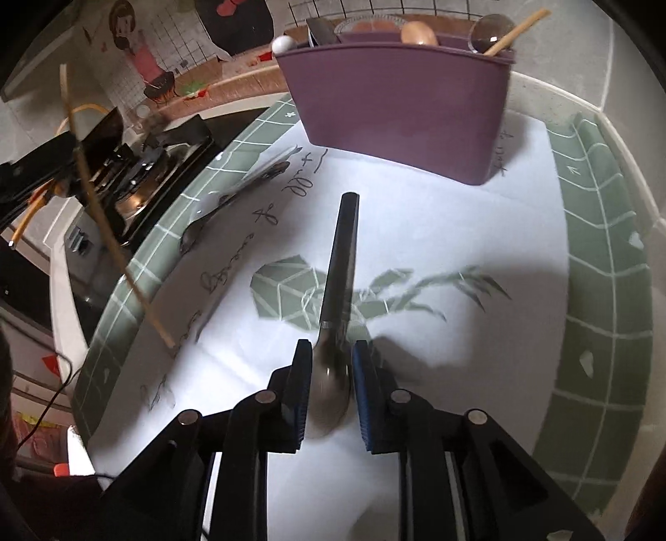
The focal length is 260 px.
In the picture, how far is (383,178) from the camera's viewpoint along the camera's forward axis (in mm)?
192

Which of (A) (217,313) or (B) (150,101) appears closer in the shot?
(A) (217,313)

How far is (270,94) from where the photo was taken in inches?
14.43

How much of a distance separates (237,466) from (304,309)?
111 mm

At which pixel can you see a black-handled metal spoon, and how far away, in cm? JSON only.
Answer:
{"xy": [339, 266], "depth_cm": 15.9}

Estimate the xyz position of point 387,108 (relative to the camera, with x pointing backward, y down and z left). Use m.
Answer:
(-0.152, -0.127, -0.040)

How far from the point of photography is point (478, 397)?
0.353 feet

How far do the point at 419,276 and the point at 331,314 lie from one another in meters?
0.057

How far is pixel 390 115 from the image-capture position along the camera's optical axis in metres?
0.157

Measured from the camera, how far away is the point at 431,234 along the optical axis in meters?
0.159

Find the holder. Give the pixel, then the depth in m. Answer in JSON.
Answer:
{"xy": [396, 108], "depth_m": 0.148}

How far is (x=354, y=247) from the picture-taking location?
0.167 meters

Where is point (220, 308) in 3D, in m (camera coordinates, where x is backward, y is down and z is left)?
(-0.171, 0.018, 0.080)

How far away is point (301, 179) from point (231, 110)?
333 mm

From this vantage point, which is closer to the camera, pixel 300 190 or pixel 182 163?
pixel 300 190

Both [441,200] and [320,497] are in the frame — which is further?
[441,200]

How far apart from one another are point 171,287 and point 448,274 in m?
0.218

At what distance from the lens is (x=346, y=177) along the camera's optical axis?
7.92 inches

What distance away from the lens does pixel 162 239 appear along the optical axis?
0.228 m
